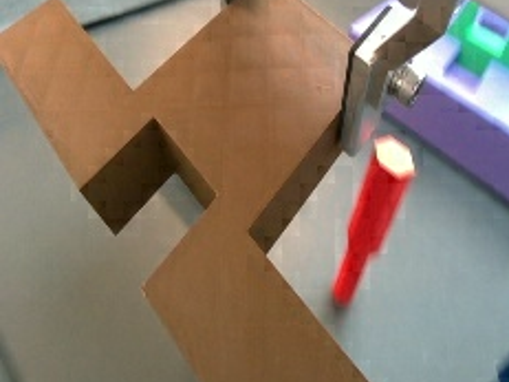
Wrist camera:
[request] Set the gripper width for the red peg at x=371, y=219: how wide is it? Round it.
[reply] 1 in
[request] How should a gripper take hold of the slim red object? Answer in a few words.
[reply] Grip it gently around its sides.
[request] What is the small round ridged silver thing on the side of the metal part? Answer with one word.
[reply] Screw
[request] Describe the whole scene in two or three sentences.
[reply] A large flat brown piece with square notches fills much of the view above a grey surface. To its right is a slim red peg with a pale end, below a metal part with a screw. A purple object with a green part sits in the upper right corner.
